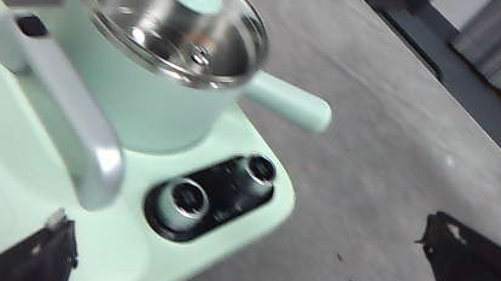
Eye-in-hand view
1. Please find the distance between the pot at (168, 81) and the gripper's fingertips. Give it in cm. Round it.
25
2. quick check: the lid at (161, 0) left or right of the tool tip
left
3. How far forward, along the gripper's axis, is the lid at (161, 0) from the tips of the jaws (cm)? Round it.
33
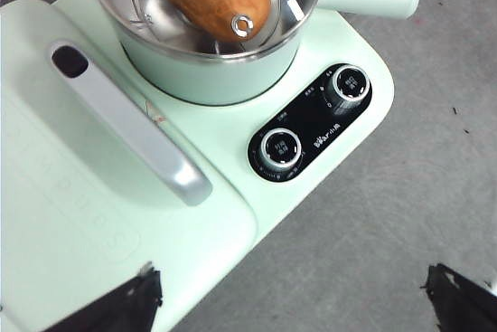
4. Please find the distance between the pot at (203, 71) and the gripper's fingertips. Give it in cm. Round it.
19
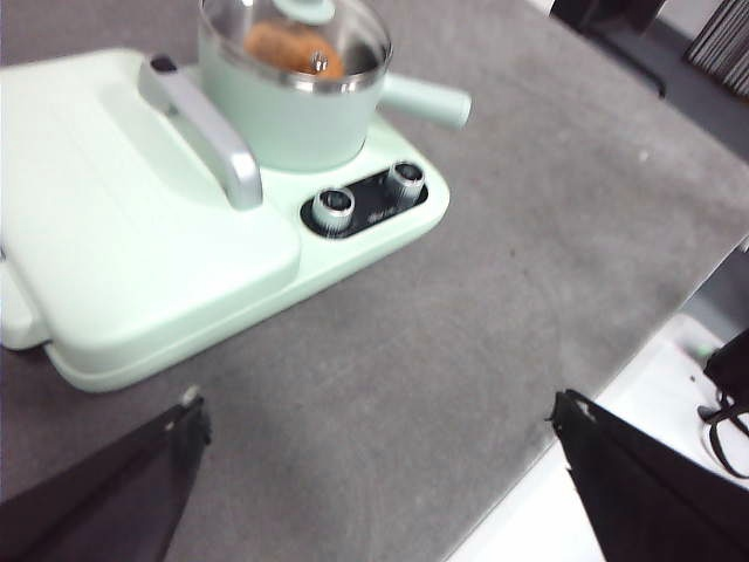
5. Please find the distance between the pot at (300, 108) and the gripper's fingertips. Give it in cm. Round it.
33
